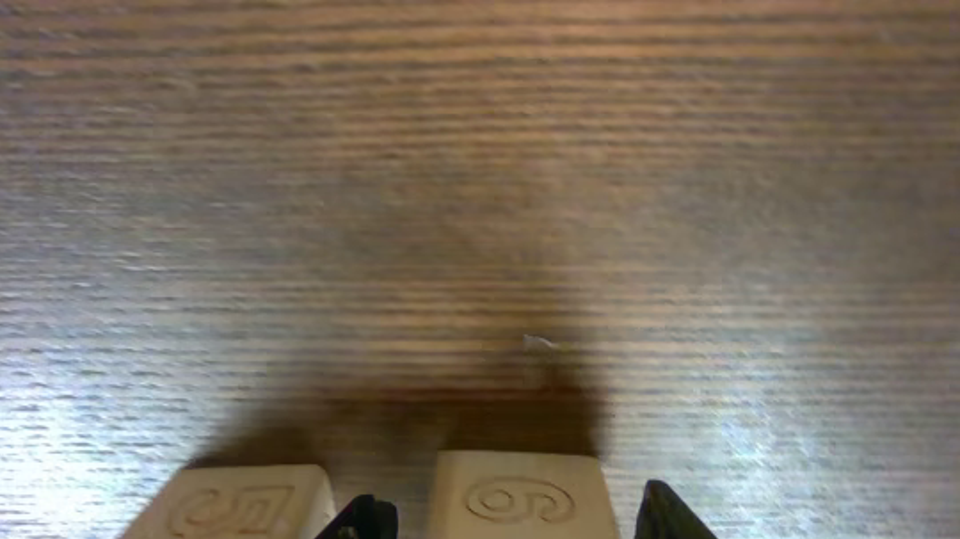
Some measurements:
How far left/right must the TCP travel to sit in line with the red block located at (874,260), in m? I can't tell, because I don't see any red block.
